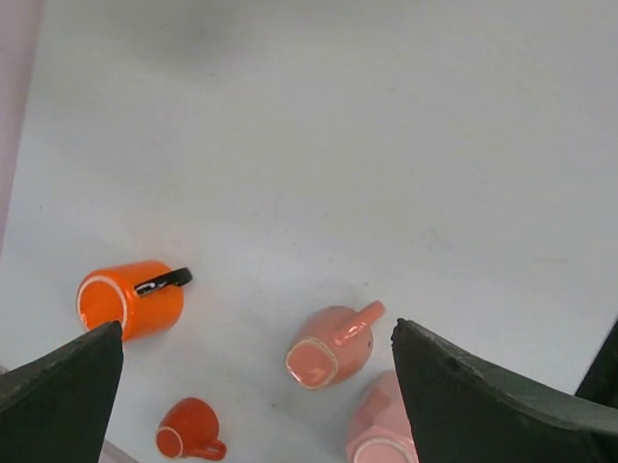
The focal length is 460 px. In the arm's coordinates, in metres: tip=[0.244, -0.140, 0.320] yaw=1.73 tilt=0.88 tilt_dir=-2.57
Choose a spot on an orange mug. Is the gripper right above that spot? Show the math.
Orange mug: at (139, 295)
Spot straight below the gripper: (407, 264)
Error right in the image ≈ -0.251 m
Error up in the image ≈ -0.033 m
Image right, in the arm's axes = (cos(yaw), sin(yaw)) = (cos(1.73), sin(1.73)) = (-0.159, 0.987)
Image up, in the arm's axes = (-sin(yaw), cos(yaw)) = (-0.987, -0.159)
Move = error right × image right + error up × image up = -0.251 × (-0.159, 0.987) + (-0.033) × (-0.987, -0.159) = (0.072, -0.242) m
Target = tip + move = (0.244, -0.140) + (0.072, -0.242) = (0.316, -0.382) m
Distance to move = √(0.072² + (-0.242)²) = 0.252 m
Lined up (within 0.02 m)? 0.252 ≥ 0.02, so no
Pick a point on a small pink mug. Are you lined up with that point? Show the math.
Small pink mug: at (380, 450)
Spot straight below the gripper: (407, 264)
Error right in the image ≈ 0.000 m
Error up in the image ≈ -0.132 m
Image right, in the arm's axes = (cos(yaw), sin(yaw)) = (cos(1.73), sin(1.73)) = (-0.159, 0.987)
Image up, in the arm's axes = (-sin(yaw), cos(yaw)) = (-0.987, -0.159)
Move = error right × image right + error up × image up = 0.000 × (-0.159, 0.987) + (-0.132) × (-0.987, -0.159) = (0.130, 0.021) m
Target = tip + move = (0.244, -0.140) + (0.130, 0.021) = (0.374, -0.119) m
Distance to move = √(0.130² + 0.021²) = 0.132 m
Lined up (within 0.02 m)? 0.132 ≥ 0.02, so no
